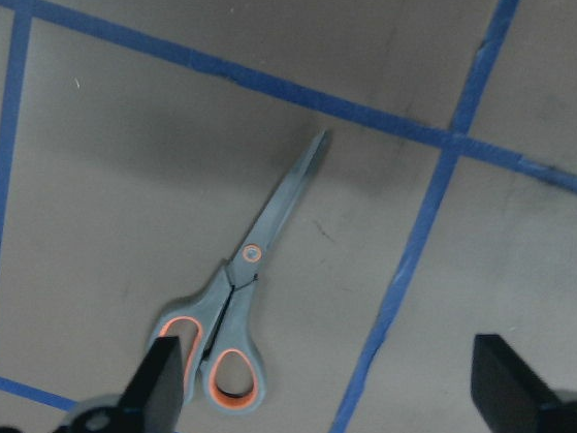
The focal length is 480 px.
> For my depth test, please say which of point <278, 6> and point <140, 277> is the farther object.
It would be point <140, 277>.
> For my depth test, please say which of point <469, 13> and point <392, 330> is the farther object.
It would be point <392, 330>.
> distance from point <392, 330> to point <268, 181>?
Close to 117 mm.
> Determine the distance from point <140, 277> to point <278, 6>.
Roughly 173 mm in a straight line.
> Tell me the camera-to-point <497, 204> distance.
266 mm or so.
